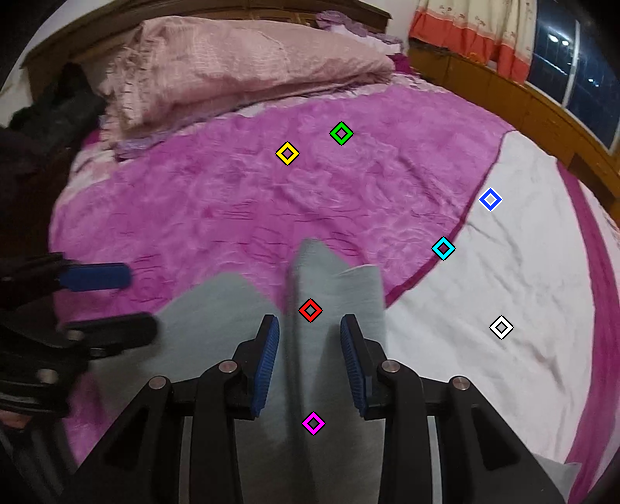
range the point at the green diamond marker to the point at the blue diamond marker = 25.6 centimeters.
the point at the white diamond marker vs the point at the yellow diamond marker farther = The point at the yellow diamond marker.
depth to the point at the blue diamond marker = 26.6 centimeters.
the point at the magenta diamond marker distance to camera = 10.4 centimeters.
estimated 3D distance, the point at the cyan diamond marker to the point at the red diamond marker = 15.5 centimeters.
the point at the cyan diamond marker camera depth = 21.1 centimeters.
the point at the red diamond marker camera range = 13.9 centimeters.
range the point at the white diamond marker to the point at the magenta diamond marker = 17.6 centimeters.
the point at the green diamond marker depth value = 34.8 centimeters.
